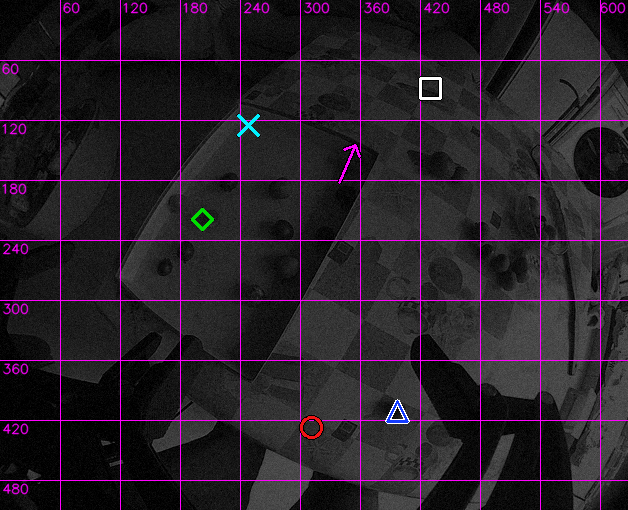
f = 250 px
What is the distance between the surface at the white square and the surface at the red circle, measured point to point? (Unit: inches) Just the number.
23
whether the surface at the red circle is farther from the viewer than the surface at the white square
no
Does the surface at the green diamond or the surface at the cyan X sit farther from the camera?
surface at the cyan X
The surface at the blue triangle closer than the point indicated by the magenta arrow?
yes
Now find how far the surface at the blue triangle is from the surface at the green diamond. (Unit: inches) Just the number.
12
